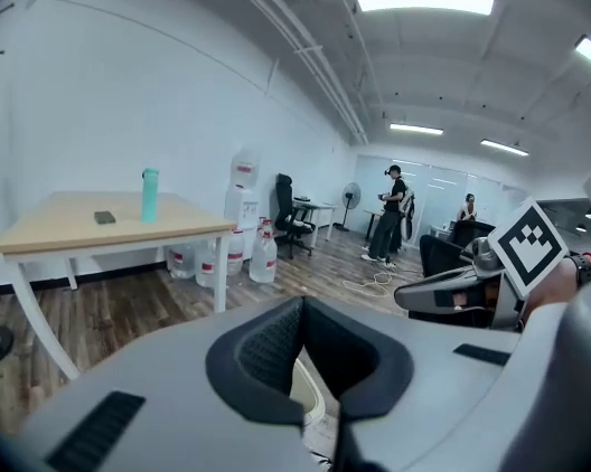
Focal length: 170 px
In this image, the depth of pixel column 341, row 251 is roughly 139 inches.
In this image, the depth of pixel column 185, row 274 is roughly 65 inches.
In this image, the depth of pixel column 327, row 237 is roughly 166 inches.
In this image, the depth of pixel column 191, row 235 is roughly 30 inches.
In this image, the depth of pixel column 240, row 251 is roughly 75 inches.
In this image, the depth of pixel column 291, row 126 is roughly 107 inches.
